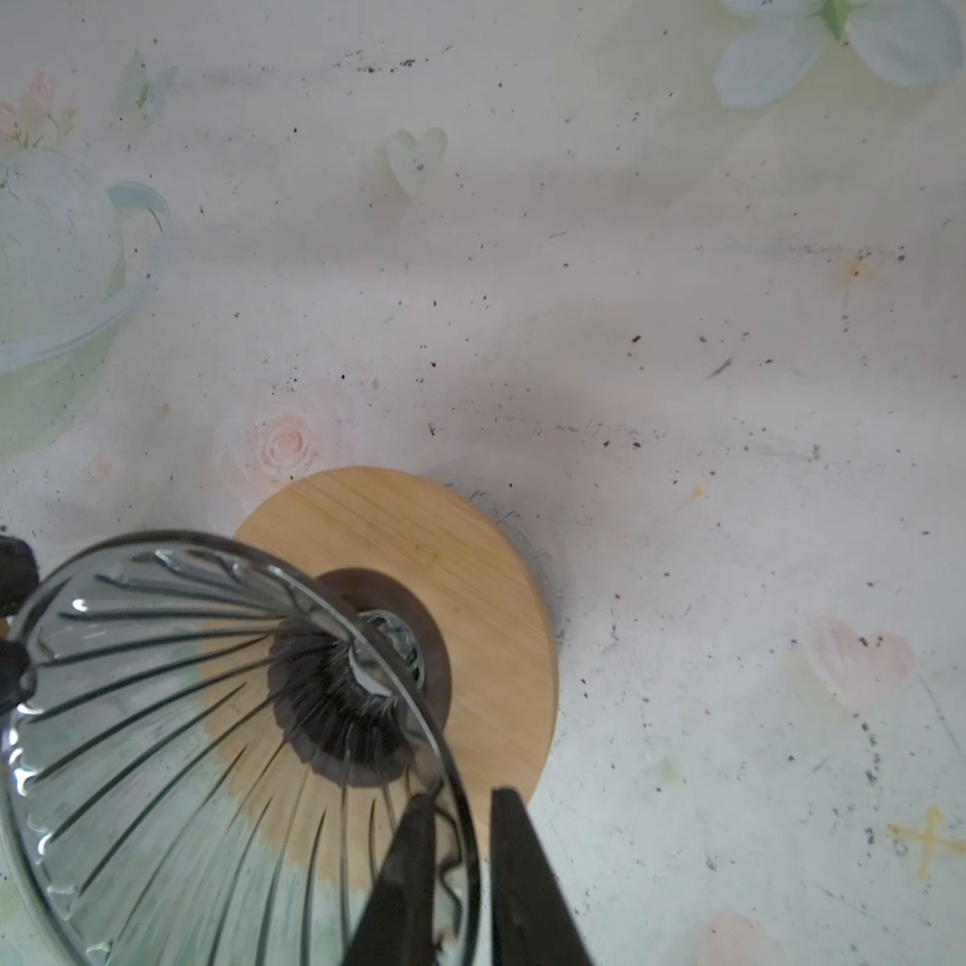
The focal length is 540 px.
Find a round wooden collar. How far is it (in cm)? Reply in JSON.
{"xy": [377, 531], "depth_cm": 16.3}
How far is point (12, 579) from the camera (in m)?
0.12
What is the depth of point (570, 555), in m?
0.25
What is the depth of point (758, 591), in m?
0.23
